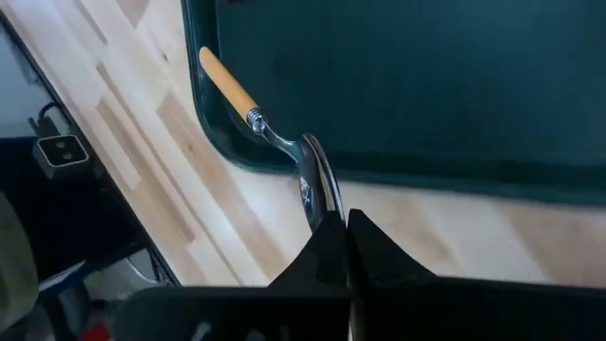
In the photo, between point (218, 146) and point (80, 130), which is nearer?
point (218, 146)

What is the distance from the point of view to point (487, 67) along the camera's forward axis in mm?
191

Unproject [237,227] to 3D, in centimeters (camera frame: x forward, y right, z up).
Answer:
(32.9, -7.3, -6.0)

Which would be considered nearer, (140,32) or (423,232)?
(423,232)

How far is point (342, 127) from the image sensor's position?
245 millimetres

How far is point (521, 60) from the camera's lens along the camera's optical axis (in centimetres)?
18.2

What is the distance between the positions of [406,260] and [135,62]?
1.227 ft

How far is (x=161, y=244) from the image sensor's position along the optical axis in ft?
1.329

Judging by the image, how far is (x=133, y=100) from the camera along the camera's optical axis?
1.179ft

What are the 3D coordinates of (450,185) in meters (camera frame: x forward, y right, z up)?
(0.203, 0.097, -0.009)

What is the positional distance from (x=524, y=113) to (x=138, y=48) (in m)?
0.365

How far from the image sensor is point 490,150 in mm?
201

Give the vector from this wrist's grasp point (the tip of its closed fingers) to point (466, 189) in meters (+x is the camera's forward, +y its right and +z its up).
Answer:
(0.090, 0.095, 0.007)

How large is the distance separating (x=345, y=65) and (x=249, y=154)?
0.116 m

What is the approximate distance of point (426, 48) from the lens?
0.668 ft

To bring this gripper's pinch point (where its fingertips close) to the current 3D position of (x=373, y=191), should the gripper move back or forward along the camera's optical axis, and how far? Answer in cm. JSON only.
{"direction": "forward", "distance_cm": 13.6}

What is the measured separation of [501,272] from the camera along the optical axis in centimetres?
21.7

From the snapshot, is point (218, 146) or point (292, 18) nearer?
point (292, 18)

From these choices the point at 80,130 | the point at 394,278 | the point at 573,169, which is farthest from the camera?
the point at 80,130

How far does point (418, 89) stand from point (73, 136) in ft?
1.527

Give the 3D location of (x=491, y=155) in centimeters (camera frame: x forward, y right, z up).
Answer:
(20.1, 12.5, 1.1)

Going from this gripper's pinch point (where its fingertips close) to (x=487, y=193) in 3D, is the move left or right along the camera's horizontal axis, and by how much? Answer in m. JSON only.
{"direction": "right", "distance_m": 0.106}

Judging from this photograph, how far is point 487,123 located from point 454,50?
0.170ft

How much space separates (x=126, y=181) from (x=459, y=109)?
403mm

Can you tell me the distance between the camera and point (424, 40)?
20.3cm

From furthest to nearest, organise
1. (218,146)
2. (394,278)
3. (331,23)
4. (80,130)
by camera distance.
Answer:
1. (80,130)
2. (218,146)
3. (331,23)
4. (394,278)

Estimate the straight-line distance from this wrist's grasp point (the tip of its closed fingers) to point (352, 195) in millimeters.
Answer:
149
